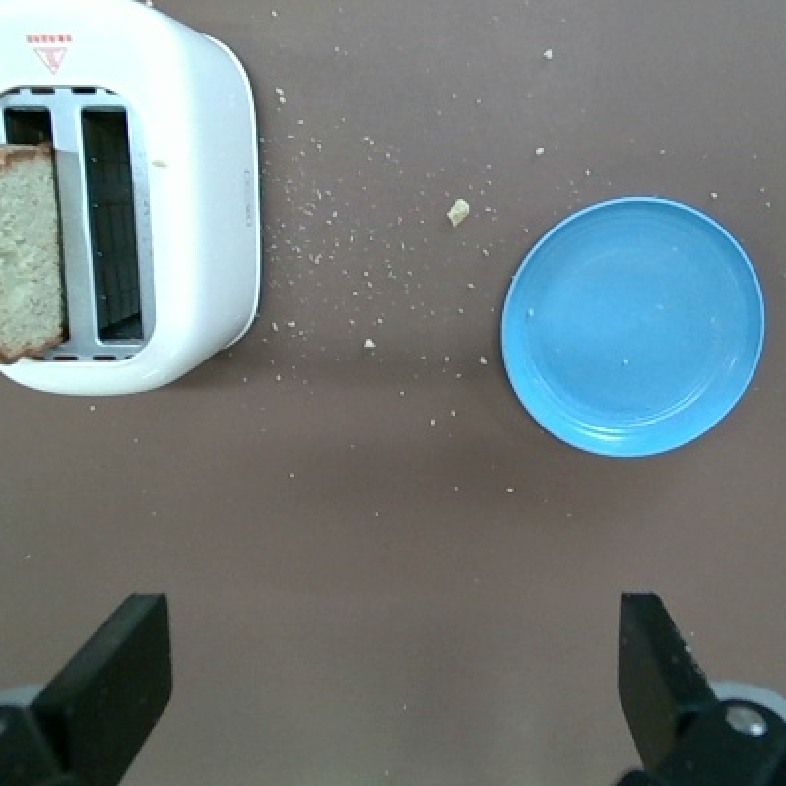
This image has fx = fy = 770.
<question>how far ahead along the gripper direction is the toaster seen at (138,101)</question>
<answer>25.5cm.</answer>
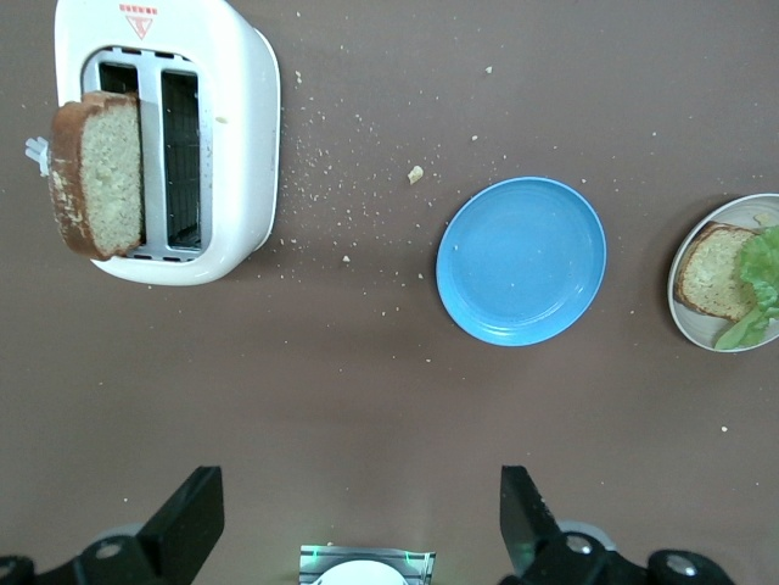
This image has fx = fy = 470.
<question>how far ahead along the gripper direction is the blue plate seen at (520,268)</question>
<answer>40.1cm.</answer>
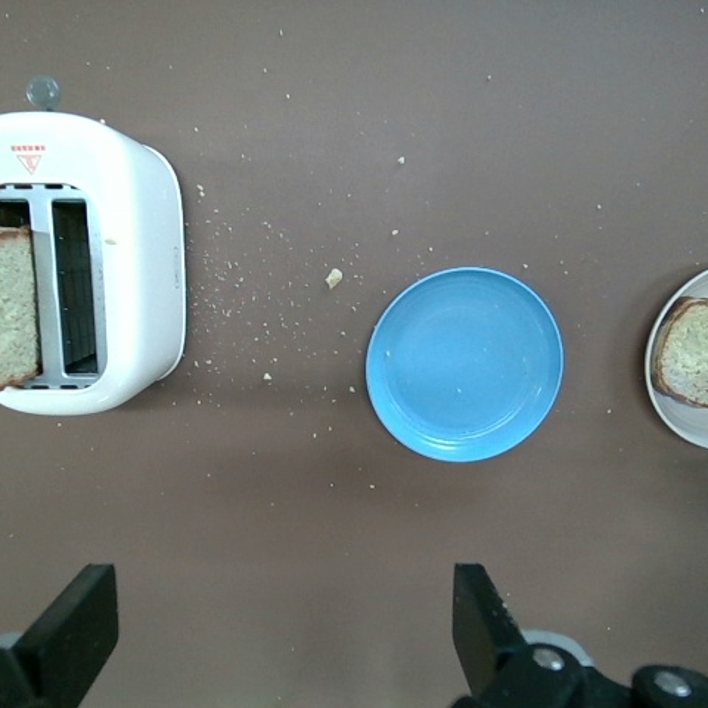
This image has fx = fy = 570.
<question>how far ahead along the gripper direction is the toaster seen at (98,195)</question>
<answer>25.5cm.</answer>
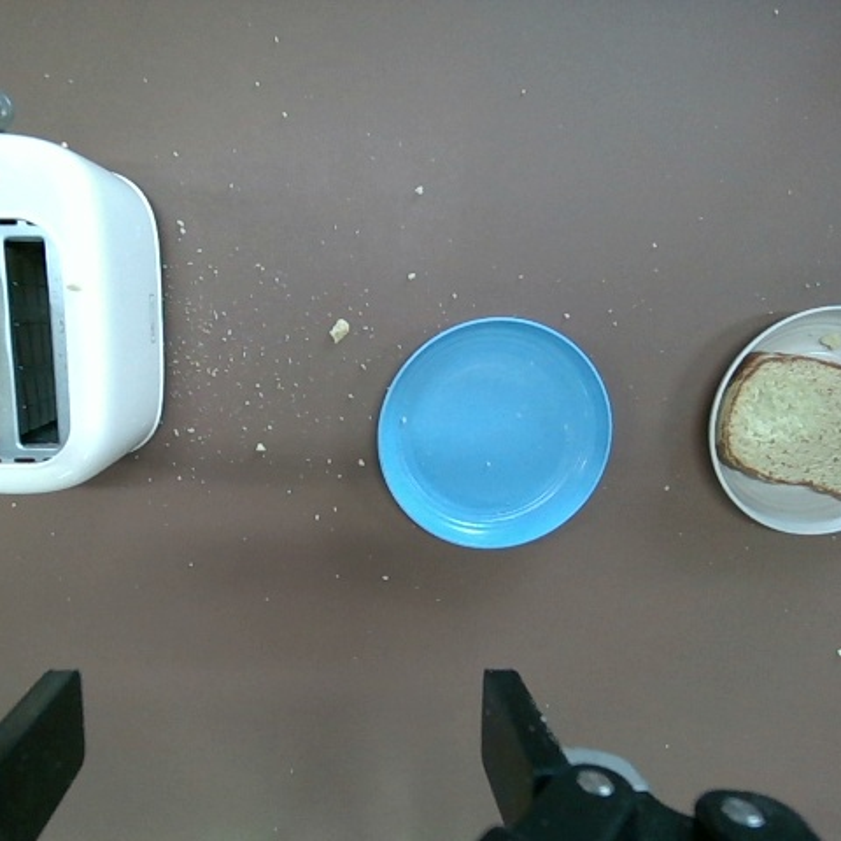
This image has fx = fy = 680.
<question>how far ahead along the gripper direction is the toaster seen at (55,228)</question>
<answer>25.4cm.</answer>
